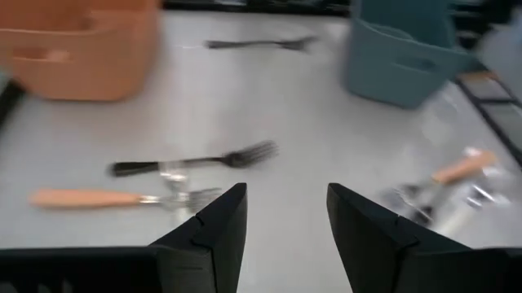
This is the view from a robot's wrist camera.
[INFO] the orange-handled fork near column 123, row 198 separation from fingertips: 26.0 cm
[INFO] the black fork near column 196, row 161 approach depth from the gripper tips: 22.8 cm
[INFO] L/R of the black fork near column 196, row 161 w.r.t. gripper: Left
